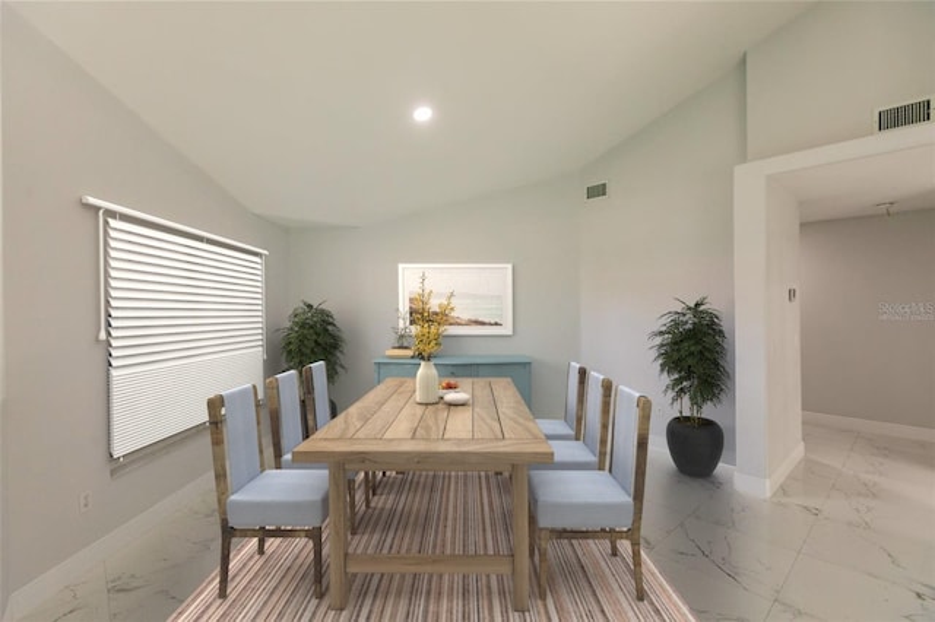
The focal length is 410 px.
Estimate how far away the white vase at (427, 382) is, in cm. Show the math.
Edge pixels: (427, 360), (427, 404)
True size ≈ 29.2 cm
Size in pixels = 404 - 360 = 44 px
Distance = focal length × true size / size in pixels = 410 × 29.2 / 44 = 272.1 cm
